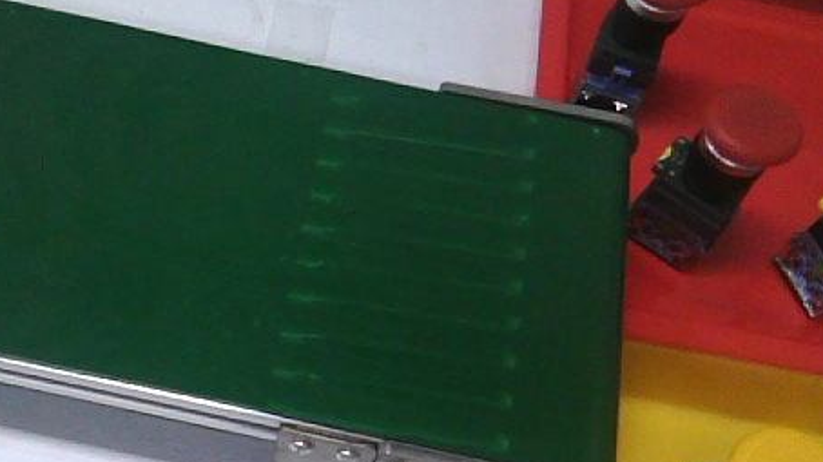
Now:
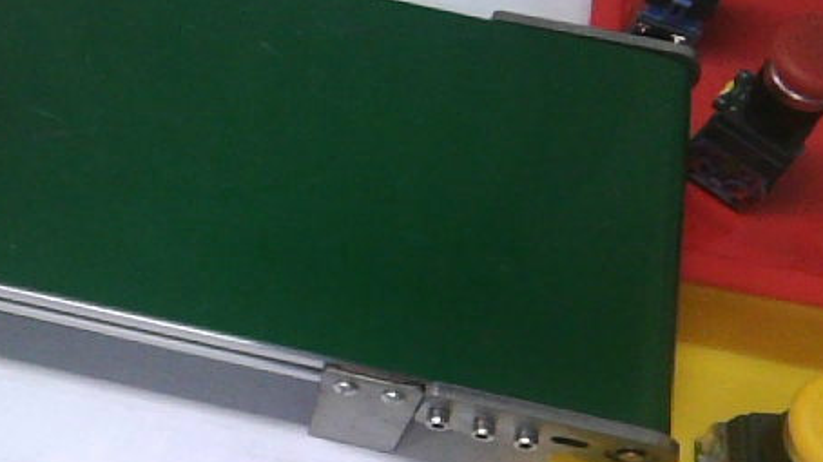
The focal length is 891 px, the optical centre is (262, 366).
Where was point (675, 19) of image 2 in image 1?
[616, 87]
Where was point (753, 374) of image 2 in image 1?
[697, 428]
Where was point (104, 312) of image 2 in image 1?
[61, 374]
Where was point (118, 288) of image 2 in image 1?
[76, 351]
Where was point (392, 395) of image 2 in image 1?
[346, 454]
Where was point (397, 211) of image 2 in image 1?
[349, 273]
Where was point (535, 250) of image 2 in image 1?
[482, 311]
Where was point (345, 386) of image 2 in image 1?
[301, 445]
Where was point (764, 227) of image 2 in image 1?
[704, 285]
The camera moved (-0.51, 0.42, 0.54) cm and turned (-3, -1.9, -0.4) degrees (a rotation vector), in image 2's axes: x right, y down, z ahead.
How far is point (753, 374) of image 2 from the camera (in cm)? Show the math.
Match in image 1: (697, 428)
Lens distortion: small
Without the rotation = (697, 428) rotated by (3, 1.9, 0.4) degrees = (733, 385)
Parallax in x = 733 - 753 = -20 px
Pixels from centre = 733 - 262 = 471 px
Depth = (focal length * move right - pixels from centre * move ahead) / parallax = (891 * (-0.51) - 471 * 0.54) / (-20) = (-454.41 - 254.34) / (-20) = -708.75 / (-20) = 35.4 cm
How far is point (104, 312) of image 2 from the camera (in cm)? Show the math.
Match in image 1: (61, 374)
Lens distortion: small
Without the rotation = (61, 374) rotated by (3, 1.9, 0.4) degrees = (92, 326)
Parallax in y = 326 - 312 = 14 px
Pixels from centre = 326 - 366 = -40 px
Depth = (focal length * move down - pixels from centre * move ahead) / parallax = (891 * 0.42 - (-40) * 0.54) / 14 = (374.22 - (-21.6)) / 14 = 395.82 / 14 = 28.3 cm
